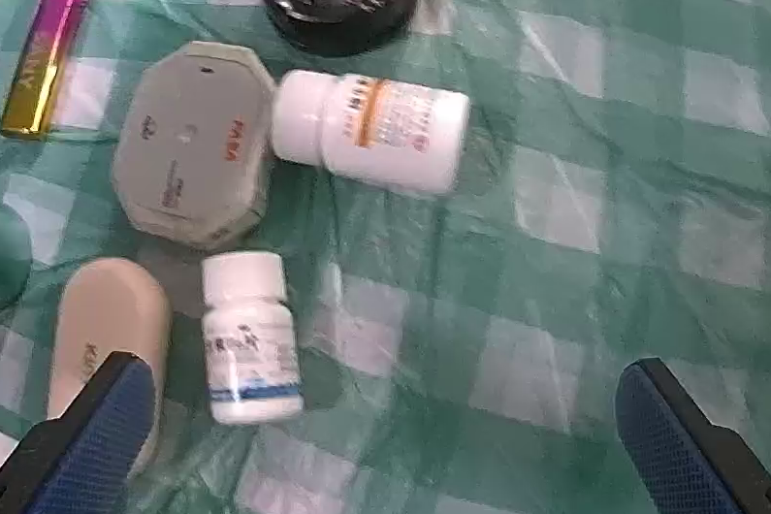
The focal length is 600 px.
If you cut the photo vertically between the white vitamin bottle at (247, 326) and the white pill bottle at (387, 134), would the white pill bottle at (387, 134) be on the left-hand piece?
no
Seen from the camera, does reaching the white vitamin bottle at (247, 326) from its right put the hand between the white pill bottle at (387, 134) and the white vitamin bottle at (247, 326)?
yes
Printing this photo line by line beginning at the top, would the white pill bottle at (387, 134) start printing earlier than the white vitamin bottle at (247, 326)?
yes
